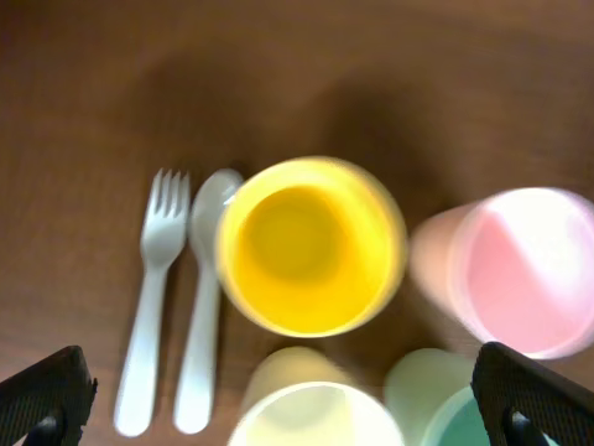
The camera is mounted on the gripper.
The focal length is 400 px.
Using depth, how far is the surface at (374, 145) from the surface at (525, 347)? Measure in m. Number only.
0.145
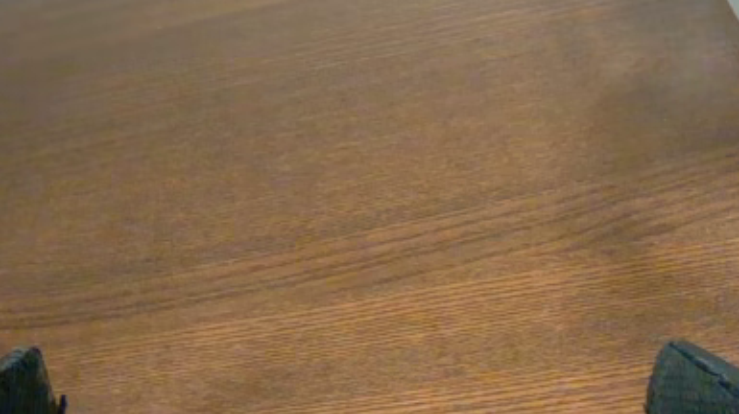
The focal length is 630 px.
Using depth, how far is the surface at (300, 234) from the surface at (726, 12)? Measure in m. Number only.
0.273
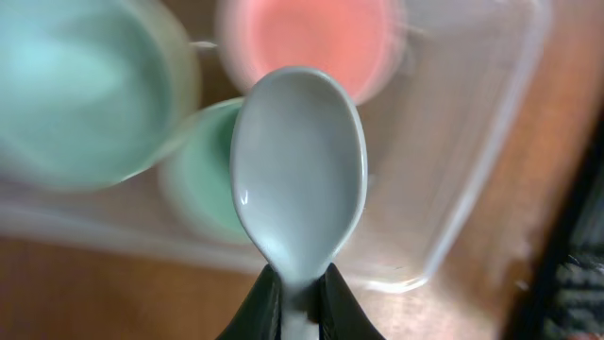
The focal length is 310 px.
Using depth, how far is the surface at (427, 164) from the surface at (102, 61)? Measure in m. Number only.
0.271
